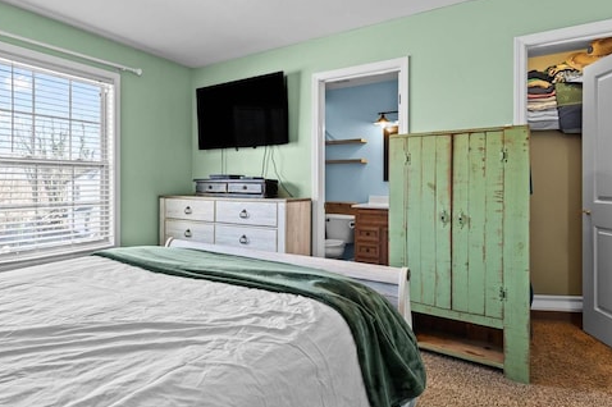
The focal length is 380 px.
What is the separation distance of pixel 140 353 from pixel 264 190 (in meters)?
2.48

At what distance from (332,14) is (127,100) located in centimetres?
207

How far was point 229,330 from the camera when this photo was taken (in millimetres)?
1070

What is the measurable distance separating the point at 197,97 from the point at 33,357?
3.56m

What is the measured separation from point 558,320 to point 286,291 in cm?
316

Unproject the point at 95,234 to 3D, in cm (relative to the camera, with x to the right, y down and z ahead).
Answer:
(-193, 28, 342)

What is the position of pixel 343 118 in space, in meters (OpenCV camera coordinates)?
(0.49, -1.14, 5.07)

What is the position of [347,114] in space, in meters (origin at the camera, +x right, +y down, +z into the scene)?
(0.54, -1.18, 5.05)

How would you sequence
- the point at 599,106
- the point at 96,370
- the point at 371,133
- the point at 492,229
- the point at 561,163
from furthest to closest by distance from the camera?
1. the point at 371,133
2. the point at 561,163
3. the point at 599,106
4. the point at 492,229
5. the point at 96,370

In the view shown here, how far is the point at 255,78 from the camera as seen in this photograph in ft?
12.1

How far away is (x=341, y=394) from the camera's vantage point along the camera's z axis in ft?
3.59

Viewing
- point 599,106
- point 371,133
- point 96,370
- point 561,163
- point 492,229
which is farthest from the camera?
point 371,133

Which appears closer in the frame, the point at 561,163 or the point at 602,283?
the point at 602,283

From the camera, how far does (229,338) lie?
40.3 inches

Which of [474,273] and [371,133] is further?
[371,133]

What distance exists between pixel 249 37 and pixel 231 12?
52 centimetres

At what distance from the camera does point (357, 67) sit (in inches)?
128

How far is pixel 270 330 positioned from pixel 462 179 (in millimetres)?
1770

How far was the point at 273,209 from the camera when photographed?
3.22 m

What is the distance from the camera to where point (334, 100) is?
510 centimetres

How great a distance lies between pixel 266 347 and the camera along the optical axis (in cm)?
99

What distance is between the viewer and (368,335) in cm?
131

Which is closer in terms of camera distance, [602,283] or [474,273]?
[474,273]
